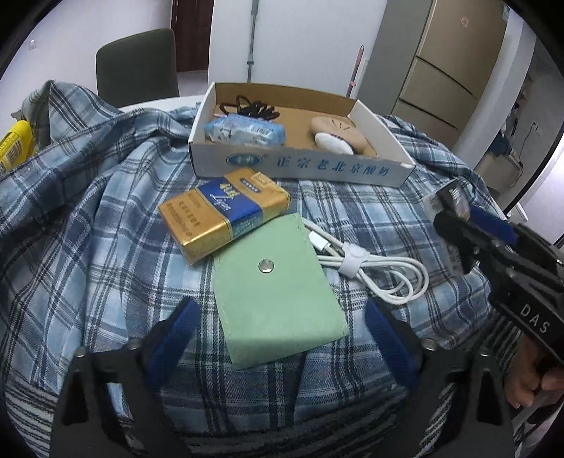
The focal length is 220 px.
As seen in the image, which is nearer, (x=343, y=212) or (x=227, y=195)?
(x=227, y=195)

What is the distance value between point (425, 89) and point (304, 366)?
1164mm

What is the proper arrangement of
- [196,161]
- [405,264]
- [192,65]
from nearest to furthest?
[405,264]
[196,161]
[192,65]

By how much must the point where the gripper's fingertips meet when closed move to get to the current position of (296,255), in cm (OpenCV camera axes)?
(1.0, -2.3, 1.4)

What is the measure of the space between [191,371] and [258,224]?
10.8cm

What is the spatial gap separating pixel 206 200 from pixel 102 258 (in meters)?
0.099

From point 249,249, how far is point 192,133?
11.5cm

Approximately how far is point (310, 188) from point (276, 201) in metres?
0.060

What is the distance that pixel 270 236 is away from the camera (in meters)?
0.153

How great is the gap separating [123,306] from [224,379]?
0.076 metres

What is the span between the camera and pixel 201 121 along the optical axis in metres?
0.189

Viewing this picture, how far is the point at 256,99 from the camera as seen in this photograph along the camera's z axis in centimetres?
28.7

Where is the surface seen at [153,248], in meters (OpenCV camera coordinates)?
(-0.097, 0.008, 0.144)

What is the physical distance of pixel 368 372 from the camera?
11.1cm

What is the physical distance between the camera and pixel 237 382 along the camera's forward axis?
0.334 feet

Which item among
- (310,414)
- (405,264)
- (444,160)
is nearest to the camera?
(310,414)

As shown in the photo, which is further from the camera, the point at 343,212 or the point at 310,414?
the point at 343,212

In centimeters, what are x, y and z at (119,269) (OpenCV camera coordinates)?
(-10.8, 2.1, 11.4)

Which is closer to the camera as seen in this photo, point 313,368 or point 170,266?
point 313,368

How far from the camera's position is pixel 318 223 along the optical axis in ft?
0.576

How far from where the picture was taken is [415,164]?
0.210 metres

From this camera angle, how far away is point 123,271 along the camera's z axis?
4.50 inches

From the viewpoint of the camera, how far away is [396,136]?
1.011 ft

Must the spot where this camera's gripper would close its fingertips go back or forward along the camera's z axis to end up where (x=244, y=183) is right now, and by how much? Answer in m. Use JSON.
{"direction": "forward", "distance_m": 0.036}

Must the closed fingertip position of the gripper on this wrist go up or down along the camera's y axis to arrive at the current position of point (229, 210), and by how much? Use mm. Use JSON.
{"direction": "up", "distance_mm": 53}

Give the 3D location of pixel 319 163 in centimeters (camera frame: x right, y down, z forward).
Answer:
(3.6, -6.9, 19.3)

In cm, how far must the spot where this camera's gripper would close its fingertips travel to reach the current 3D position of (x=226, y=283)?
3.5
